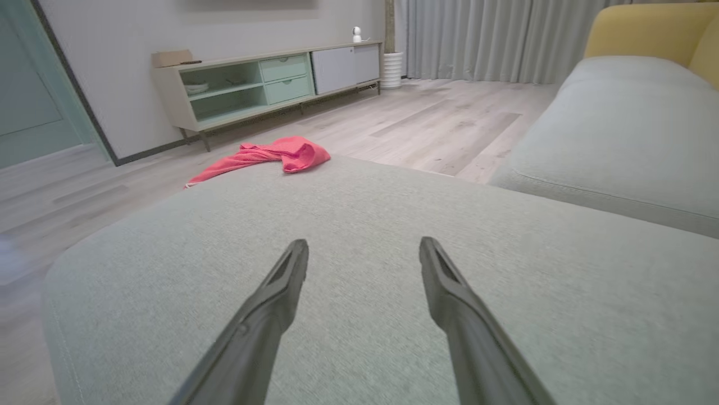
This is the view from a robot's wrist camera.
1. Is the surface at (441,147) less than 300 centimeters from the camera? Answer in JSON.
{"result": true}
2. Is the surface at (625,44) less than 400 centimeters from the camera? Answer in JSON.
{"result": true}
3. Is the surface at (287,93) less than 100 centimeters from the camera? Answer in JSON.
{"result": false}
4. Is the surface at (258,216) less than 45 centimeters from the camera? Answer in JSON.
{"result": true}
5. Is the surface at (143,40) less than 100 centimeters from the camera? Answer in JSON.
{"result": false}
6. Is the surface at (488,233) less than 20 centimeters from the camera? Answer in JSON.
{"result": false}
